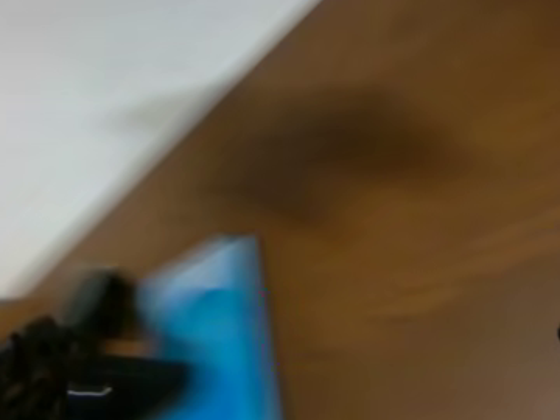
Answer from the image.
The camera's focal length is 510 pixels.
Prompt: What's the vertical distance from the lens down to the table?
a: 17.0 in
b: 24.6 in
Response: a

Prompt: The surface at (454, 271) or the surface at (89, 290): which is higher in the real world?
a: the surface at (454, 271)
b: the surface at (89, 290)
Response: b

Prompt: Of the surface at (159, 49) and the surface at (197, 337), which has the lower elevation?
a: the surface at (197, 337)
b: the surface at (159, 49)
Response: b

